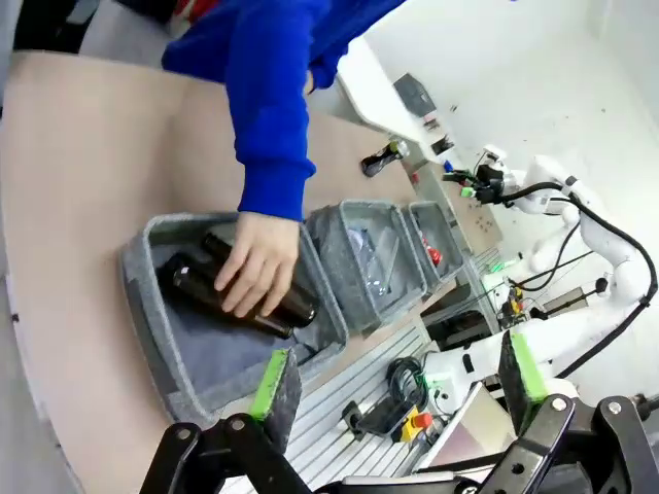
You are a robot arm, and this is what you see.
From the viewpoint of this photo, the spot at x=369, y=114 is 4 ft away.
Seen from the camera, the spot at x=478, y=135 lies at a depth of 10 ft.
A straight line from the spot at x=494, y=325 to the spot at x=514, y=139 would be 6 ft long.
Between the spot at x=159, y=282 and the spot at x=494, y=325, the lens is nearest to the spot at x=159, y=282.
